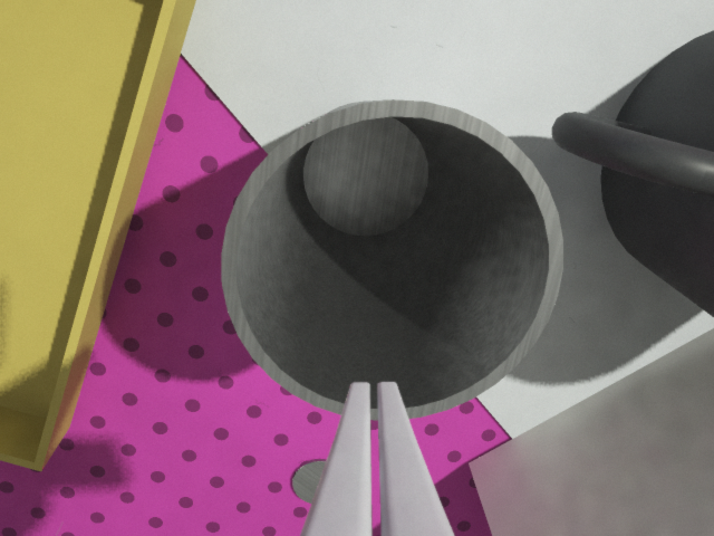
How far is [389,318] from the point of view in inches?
6.64

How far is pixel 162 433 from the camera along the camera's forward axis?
0.249m

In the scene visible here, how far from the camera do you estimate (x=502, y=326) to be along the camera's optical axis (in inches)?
5.50

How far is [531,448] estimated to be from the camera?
246 mm

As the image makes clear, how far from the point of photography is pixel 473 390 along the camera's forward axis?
0.445 feet

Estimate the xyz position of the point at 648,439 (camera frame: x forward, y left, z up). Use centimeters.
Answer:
(21.8, -10.3, -6.1)

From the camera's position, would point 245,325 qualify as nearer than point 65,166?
Yes

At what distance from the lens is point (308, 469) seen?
0.257m

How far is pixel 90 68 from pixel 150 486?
0.167m

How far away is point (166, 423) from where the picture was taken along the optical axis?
248 millimetres

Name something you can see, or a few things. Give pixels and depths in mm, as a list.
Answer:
- coin [308,479]: 259 mm
- cup [393,257]: 199 mm

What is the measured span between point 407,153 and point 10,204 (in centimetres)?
13.5

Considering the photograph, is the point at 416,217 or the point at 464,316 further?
the point at 416,217

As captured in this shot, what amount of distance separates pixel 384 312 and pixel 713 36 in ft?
0.451

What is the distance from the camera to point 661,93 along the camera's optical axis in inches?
7.50

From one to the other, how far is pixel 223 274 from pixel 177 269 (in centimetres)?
10.8

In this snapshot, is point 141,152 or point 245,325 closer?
point 245,325

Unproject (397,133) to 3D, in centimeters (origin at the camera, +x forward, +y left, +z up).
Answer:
(20.4, -1.4, 4.5)
